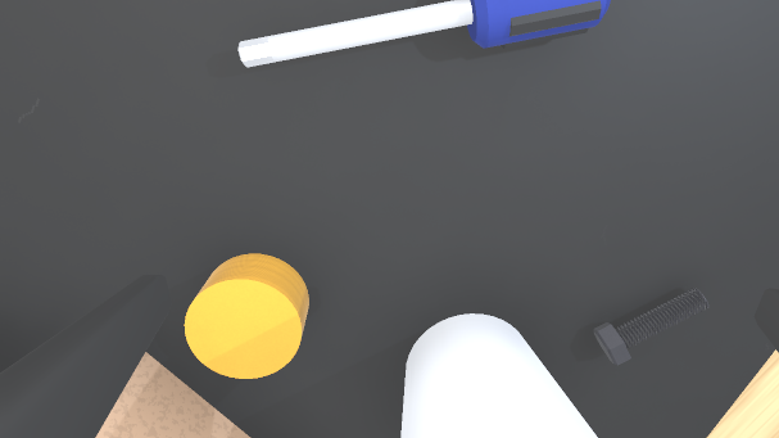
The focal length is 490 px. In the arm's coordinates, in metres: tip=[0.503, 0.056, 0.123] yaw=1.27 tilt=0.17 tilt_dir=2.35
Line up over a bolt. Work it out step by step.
Bolt: pixel (648, 325)
Where the gripper would land: (415, 162)
Gap right in the image ≈ 0.099 m
Gap up in the image ≈ -0.068 m
Image right, in the arm's axes = (cos(yaw), sin(yaw)) = (cos(1.27), sin(1.27)) = (0.296, 0.955)
Image up, in the arm's axes = (-sin(yaw), cos(yaw)) = (-0.955, 0.296)
Move = gap right × image right + gap up × image up = 0.099 × (0.296, 0.955) + (-0.068) × (-0.955, 0.296) = (0.094, 0.074) m
New position = tip + move = (0.503, 0.056) + (0.094, 0.074) = (0.597, 0.130) m
Distance to move = √(0.094² + 0.074²) = 0.120 m
Already lined up (within 0.02 m)? 0.120 ≥ 0.02, so no
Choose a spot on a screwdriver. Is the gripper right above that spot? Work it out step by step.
Screwdriver: pixel (489, 8)
Where the gripper would land: (415, 162)
Gap right in the image ≈ 0.020 m
Gap up in the image ≈ 0.055 m
Image right, in the arm's axes = (cos(yaw), sin(yaw)) = (cos(1.27), sin(1.27)) = (0.296, 0.955)
Image up, in the arm's axes = (-sin(yaw), cos(yaw)) = (-0.955, 0.296)
Move = gap right × image right + gap up × image up = 0.020 × (0.296, 0.955) + 0.055 × (-0.955, 0.296) = (-0.047, 0.035) m
New position = tip + move = (0.503, 0.056) + (-0.047, 0.035) = (0.456, 0.091) m
Distance to move = √((-0.047)² + 0.035²) = 0.059 m
Lined up (within 0.02 m)? 0.059 ≥ 0.02, so no
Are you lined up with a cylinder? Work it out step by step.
Cylinder: pixel (248, 316)
Where the gripper would land: (415, 162)
Gap right in the image ≈ -0.062 m
Gap up in the image ≈ -0.053 m
Image right, in the arm's axes = (cos(yaw), sin(yaw)) = (cos(1.27), sin(1.27)) = (0.296, 0.955)
Image up, in the arm's axes = (-sin(yaw), cos(yaw)) = (-0.955, 0.296)
Move = gap right × image right + gap up × image up = -0.062 × (0.296, 0.955) + (-0.053) × (-0.955, 0.296) = (0.032, -0.075) m
New position = tip + move = (0.503, 0.056) + (0.032, -0.075) = (0.535, -0.019) m
Distance to move = √(0.032² + (-0.075)²) = 0.082 m
Lined up (within 0.02 m)? 0.082 ≥ 0.02, so no
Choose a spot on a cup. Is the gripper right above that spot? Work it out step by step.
Cup: pixel (496, 424)
Where the gripper would land: (415, 162)
Gap right in the image ≈ 0.018 m
Gap up in the image ≈ -0.059 m
Image right, in the arm's axes = (cos(yaw), sin(yaw)) = (cos(1.27), sin(1.27)) = (0.296, 0.955)
Image up, in the arm's axes = (-sin(yaw), cos(yaw)) = (-0.955, 0.296)
Move = gap right × image right + gap up × image up = 0.018 × (0.296, 0.955) + (-0.059) × (-0.955, 0.296) = (0.062, 0.000) m
New position = tip + move = (0.503, 0.056) + (0.062, 0.000) = (0.565, 0.056) m
Distance to move = √(0.062² + 0.000²) = 0.062 m
Lined up (within 0.02 m)? 0.062 ≥ 0.02, so no
